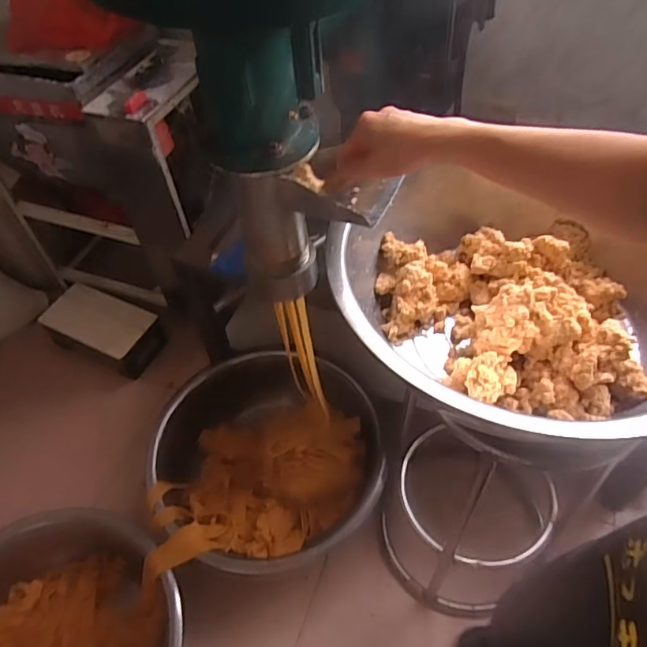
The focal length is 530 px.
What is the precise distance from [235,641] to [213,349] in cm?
72.2

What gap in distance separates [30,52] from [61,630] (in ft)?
4.185

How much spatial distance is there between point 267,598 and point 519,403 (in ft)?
2.775

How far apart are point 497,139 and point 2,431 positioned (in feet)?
5.474

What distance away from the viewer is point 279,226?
727 millimetres

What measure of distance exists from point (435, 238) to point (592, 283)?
0.249 meters

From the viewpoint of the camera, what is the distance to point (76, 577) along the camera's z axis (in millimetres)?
1211

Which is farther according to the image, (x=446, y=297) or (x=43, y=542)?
(x=43, y=542)

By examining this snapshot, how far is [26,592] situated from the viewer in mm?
1175

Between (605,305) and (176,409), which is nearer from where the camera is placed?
(605,305)

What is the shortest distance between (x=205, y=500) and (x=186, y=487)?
59mm

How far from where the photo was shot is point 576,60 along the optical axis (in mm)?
1041

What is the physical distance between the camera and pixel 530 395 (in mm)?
618

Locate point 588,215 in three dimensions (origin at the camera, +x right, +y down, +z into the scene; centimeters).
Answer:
(21.5, -8.7, 43.0)

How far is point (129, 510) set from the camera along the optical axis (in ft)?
4.813

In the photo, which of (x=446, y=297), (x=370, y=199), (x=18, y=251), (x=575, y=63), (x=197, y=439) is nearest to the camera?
(x=370, y=199)

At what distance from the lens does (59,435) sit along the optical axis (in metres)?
1.616

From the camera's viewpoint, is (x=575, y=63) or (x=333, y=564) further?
(x=333, y=564)

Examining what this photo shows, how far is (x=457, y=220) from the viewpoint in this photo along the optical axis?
2.703 feet

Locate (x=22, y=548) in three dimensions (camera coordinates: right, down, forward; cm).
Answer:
(-66.2, 49.5, 116.7)

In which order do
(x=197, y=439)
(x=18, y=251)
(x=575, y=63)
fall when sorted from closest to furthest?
(x=575, y=63) < (x=197, y=439) < (x=18, y=251)

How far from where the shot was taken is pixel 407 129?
0.480 m

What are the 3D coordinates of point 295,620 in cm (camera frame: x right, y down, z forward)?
(-6.2, 65.4, 116.8)
